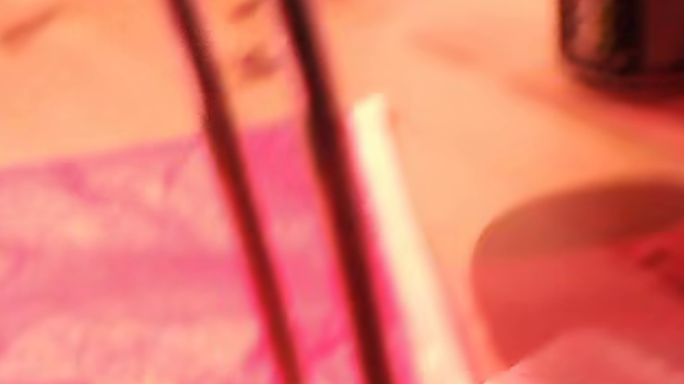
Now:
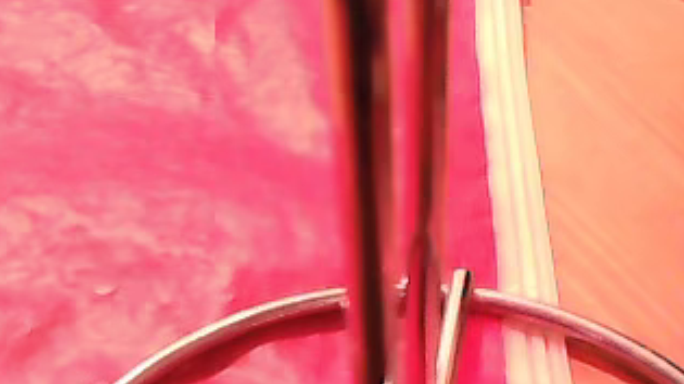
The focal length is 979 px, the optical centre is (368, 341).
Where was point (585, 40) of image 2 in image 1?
[447, 136]
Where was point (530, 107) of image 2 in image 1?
[413, 189]
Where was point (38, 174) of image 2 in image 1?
[49, 304]
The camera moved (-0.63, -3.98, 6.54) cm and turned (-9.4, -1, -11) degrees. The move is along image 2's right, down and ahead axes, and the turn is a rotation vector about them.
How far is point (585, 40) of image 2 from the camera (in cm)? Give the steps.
Same point in image 1: (447, 136)
Lens distortion: small
Corrected for the turn = (447, 136) rotated by (9.4, 1, 11) degrees = (524, -17)
Parallax in x = 524 - 585 = -61 px
Pixels from centre = 524 - 368 = 156 px
Depth = (focal length * move right - pixels from centre * move ahead) / parallax = (979 * (-0.63) - 156 * 6.54) / (-61) = (-616.77 - 1020.24) / (-61) = -1637.01 / (-61) = 26.8 cm
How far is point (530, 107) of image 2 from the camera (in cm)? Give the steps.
Same point in image 1: (413, 189)
Lens distortion: small
Corrected for the turn = (413, 189) rotated by (9.4, 1, 11) degrees = (477, 33)
Parallax in y = 33 - 107 = -74 px
Pixels from centre = 33 - 341 = -308 px
Depth = (focal length * move down - pixels from centre * move ahead) / parallax = (979 * (-3.98) - (-308) * 6.54) / (-74) = (-3896.42 - (-2014.32)) / (-74) = -1882.1 / (-74) = 25.4 cm
